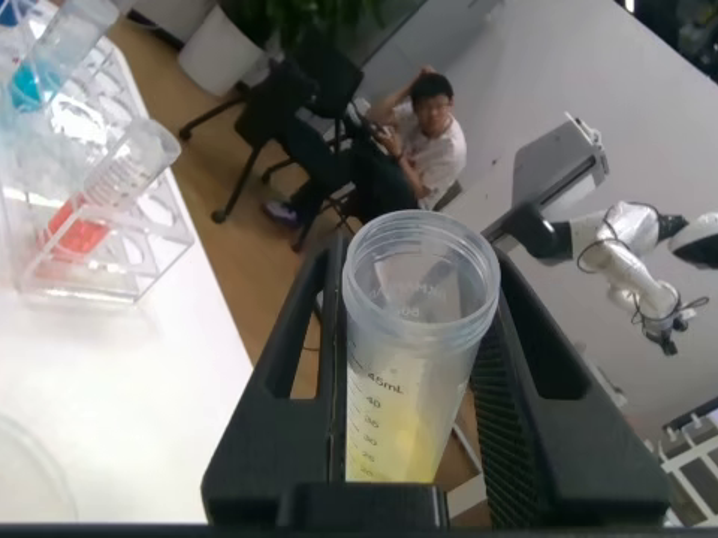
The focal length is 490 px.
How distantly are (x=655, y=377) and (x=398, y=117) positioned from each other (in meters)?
1.913

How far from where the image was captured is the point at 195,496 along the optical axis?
29.6cm

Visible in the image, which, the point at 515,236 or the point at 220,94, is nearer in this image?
the point at 515,236

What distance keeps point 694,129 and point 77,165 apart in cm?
317.8

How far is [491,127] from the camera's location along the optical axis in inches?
128.90

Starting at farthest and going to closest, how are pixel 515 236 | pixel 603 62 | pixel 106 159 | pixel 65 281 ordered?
1. pixel 603 62
2. pixel 515 236
3. pixel 65 281
4. pixel 106 159

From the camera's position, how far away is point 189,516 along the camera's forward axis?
0.284 meters

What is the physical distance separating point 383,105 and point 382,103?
0.018m

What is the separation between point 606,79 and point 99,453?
3402 millimetres

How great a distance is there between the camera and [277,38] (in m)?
2.914

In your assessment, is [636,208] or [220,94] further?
[220,94]

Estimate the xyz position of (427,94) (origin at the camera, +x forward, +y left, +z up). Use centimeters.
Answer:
(224.2, -31.6, 80.4)

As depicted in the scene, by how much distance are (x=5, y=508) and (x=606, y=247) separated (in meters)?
1.422

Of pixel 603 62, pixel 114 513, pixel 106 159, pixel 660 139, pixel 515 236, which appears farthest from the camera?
pixel 603 62

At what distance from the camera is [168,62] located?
276.1 centimetres

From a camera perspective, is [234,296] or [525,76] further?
[525,76]

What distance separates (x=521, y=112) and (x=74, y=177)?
322.3cm

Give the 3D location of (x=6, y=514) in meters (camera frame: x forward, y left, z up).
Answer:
(0.219, 0.160, -0.112)

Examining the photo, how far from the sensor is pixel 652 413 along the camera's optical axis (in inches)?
98.27

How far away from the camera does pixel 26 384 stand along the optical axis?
0.263 m

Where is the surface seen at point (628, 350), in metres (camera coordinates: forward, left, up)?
(2.620, -1.484, -0.448)

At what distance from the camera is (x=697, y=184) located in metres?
2.598

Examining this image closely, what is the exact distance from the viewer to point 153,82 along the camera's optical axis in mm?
2433
